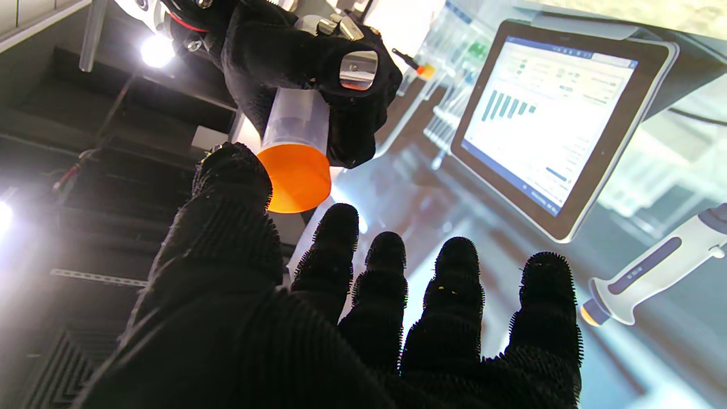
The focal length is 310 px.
What's the range from the camera to the spot at pixel (170, 173) in metres? Just the number.
3.51
Please tell me the depth of the spot at pixel (29, 317) as seen from the camera. Measure in metres. Just the number.
1.93
Nearer to camera: the spot at pixel (671, 259), or the spot at pixel (600, 162)?
spot at pixel (671, 259)
The spot at pixel (30, 190) vs the spot at pixel (491, 133): is the first one nearer the camera? Answer yes or no.
No.
For this image, determine the depth of the spot at pixel (44, 134). Measure in metres. Just the number.
2.98
